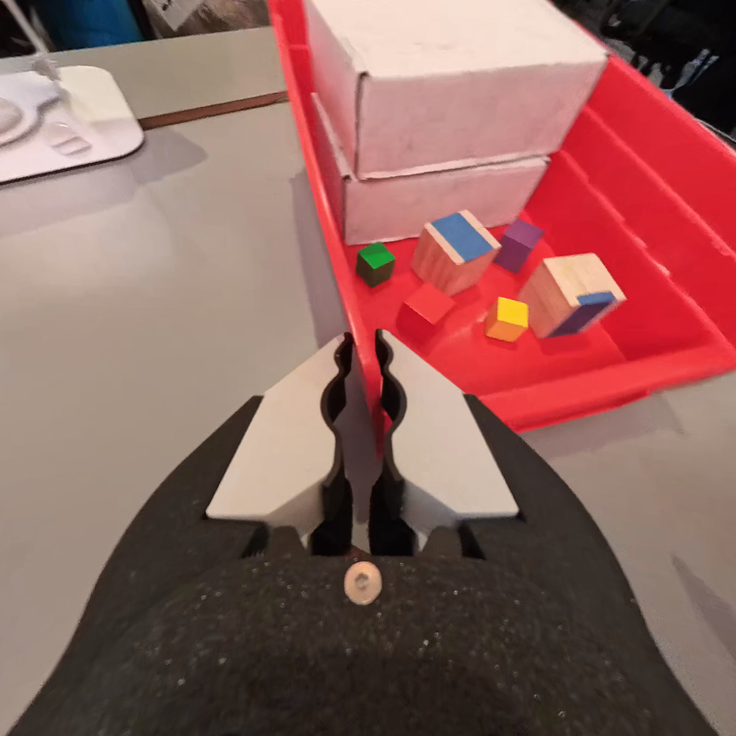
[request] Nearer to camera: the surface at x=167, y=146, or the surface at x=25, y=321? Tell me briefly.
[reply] Looks like the surface at x=25, y=321.
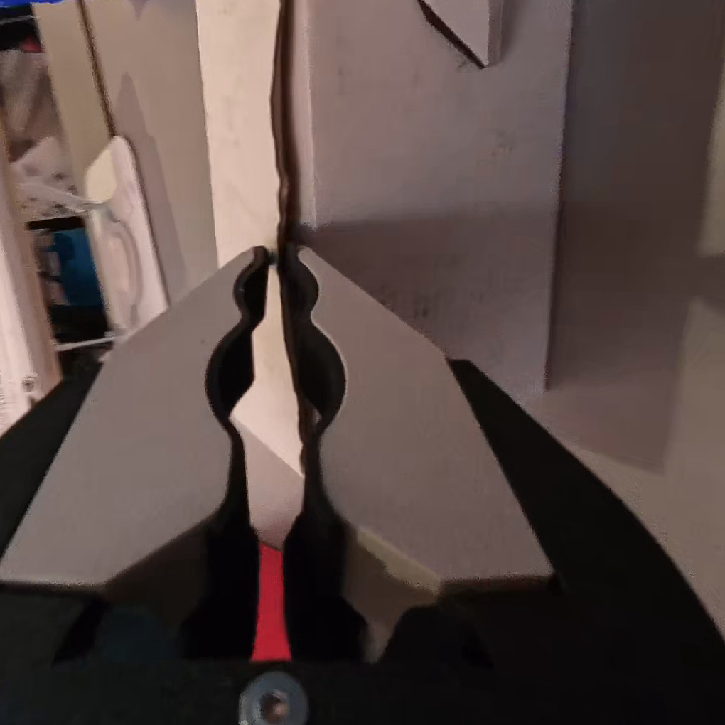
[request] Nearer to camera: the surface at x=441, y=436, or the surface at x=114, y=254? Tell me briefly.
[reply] Looks like the surface at x=441, y=436.
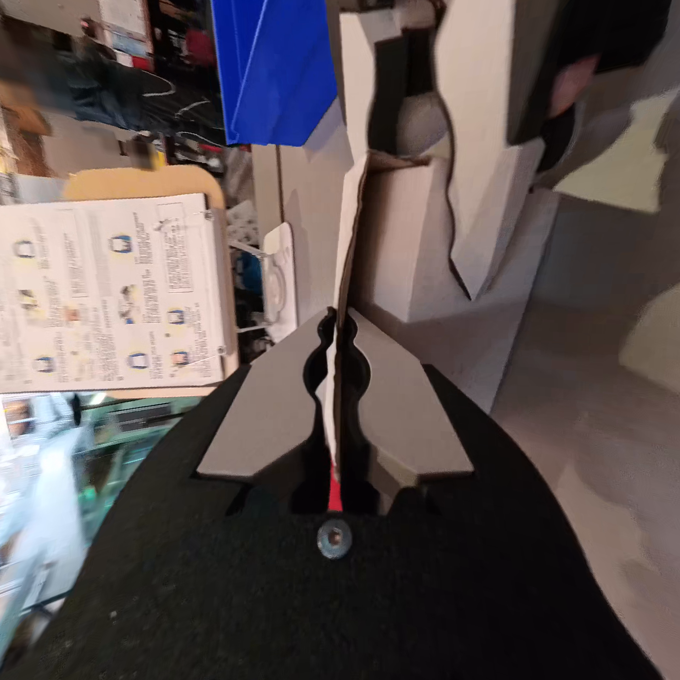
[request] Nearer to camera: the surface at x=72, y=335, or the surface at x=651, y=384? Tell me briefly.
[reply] Looks like the surface at x=651, y=384.
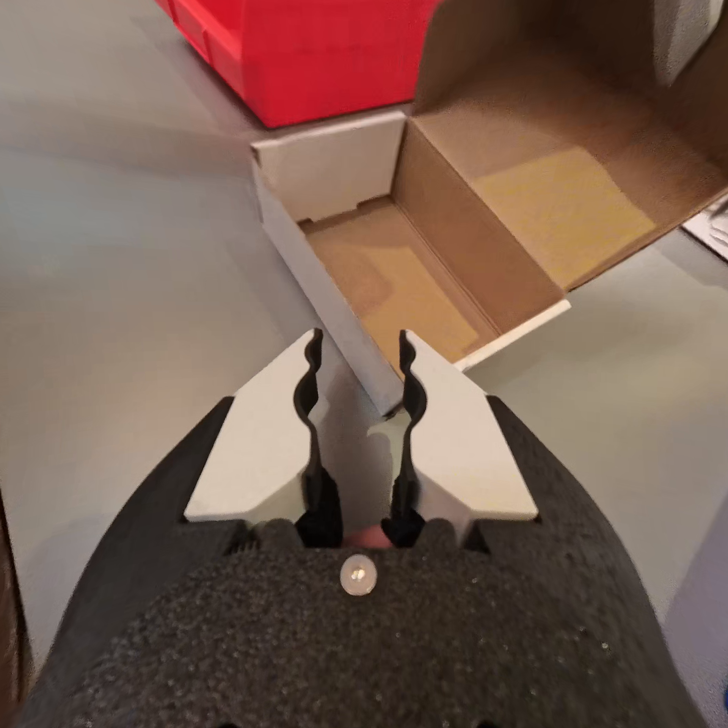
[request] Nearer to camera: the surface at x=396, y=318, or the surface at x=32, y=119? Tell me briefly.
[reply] Looks like the surface at x=396, y=318.
